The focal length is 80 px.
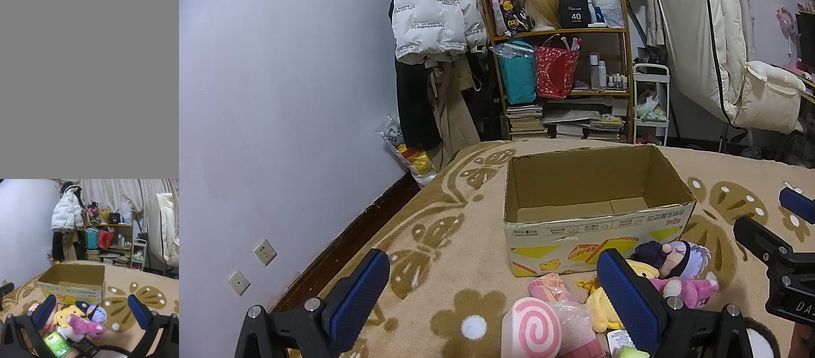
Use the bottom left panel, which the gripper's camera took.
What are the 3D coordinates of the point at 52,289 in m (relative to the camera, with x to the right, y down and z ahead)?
(-0.132, 0.073, 0.272)

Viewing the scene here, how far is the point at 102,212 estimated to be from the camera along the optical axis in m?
1.004

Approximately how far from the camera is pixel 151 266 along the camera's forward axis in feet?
3.861

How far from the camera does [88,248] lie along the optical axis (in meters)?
1.260

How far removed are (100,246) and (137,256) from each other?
536 millimetres

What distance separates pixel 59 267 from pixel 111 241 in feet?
3.478

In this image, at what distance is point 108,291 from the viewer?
371mm

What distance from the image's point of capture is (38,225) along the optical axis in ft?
3.392

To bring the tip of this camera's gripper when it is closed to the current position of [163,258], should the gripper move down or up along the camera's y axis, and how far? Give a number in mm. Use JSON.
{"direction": "up", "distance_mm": 130}

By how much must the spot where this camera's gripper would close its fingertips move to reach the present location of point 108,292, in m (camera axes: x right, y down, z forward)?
(0.079, 0.068, 0.237)

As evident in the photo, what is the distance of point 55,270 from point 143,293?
17.25 inches

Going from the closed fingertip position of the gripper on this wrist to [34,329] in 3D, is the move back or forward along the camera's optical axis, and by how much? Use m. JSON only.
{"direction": "back", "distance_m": 0.086}

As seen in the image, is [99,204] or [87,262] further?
[99,204]

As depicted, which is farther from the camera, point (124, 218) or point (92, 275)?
point (124, 218)

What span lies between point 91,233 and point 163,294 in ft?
3.547

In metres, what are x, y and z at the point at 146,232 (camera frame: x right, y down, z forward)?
(0.779, -0.509, 0.902)

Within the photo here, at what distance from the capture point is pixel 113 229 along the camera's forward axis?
38.85 inches

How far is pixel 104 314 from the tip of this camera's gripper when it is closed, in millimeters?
128

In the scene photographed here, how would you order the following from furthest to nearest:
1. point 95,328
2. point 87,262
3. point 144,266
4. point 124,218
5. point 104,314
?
point 144,266, point 124,218, point 87,262, point 104,314, point 95,328

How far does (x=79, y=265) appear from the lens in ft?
1.219

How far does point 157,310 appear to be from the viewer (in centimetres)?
22.1

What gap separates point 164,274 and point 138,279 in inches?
30.34

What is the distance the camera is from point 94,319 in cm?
21.7

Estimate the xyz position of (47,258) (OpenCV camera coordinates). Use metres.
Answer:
(-0.725, -0.174, 1.331)

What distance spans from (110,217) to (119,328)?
121.1 cm

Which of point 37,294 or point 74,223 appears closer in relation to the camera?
point 37,294

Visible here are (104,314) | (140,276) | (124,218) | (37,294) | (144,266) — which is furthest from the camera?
(144,266)
